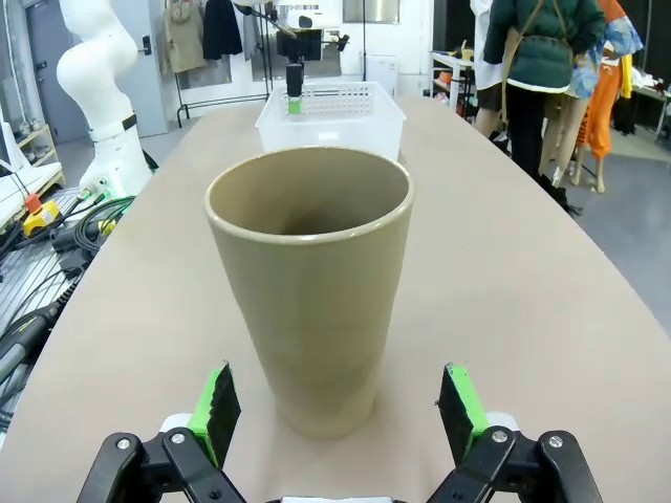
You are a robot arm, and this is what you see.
Looking at pixel (344, 93) and pixel (475, 351), what sits nearer the lens is pixel (475, 351).
Ranking pixel (362, 220) and pixel (176, 438) by depth, the farther comes out as pixel (362, 220).
Taking depth into account, pixel (244, 52) and pixel (176, 438) are 3.866m apart.
The z-distance from the camera to pixel (449, 44) is 3.374m.
Looking through the camera, pixel (387, 132) is about 0.503m away.
A straight line from pixel (362, 220) to pixel (475, 351) would be 0.150m long.
The distance between the lens and pixel (244, 52) is 3.223m.
